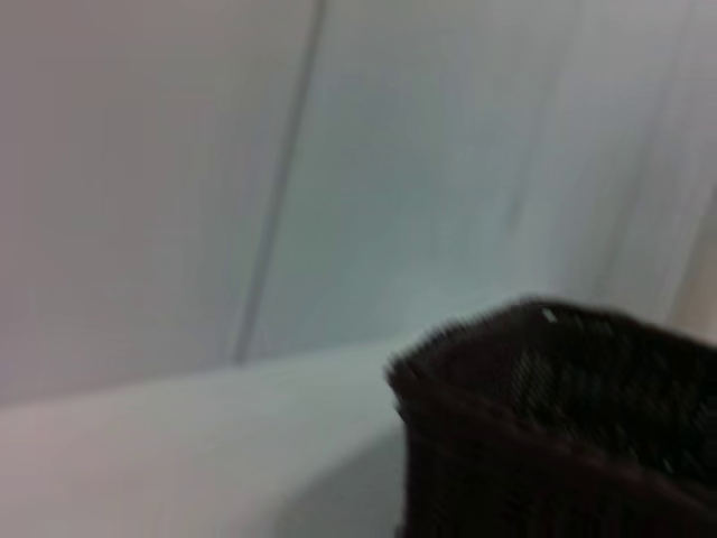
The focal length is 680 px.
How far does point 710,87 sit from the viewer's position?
102.0cm

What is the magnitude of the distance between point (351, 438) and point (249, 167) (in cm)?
20.4

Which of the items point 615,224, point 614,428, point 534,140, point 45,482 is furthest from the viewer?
point 615,224

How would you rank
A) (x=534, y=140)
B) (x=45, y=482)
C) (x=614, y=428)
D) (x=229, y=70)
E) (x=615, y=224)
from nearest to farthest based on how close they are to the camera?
(x=45, y=482) → (x=229, y=70) → (x=614, y=428) → (x=534, y=140) → (x=615, y=224)

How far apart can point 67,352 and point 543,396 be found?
31.8 centimetres

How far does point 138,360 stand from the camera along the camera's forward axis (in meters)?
0.43

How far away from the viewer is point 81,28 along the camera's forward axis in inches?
13.84

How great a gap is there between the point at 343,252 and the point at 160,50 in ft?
0.70

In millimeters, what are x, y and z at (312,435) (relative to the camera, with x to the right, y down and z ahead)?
(-27, 115, 480)

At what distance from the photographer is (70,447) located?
0.38m

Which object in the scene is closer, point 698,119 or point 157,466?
point 157,466

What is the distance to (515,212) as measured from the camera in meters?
0.72

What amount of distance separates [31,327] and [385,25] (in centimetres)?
31.5

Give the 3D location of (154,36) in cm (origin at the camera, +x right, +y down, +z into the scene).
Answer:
(-10.8, -12.9, 37.8)

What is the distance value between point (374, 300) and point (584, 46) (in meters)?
0.36

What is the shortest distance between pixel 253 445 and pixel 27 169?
21.4 centimetres

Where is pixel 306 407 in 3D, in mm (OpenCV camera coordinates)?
(-35, 105, 529)

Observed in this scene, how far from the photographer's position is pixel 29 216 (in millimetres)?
361

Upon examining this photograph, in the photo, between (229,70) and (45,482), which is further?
(229,70)

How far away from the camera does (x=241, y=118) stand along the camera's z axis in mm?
433

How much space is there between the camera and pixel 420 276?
2.055 feet

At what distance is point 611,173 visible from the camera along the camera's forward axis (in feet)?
2.82

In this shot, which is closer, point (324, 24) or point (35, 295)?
point (35, 295)
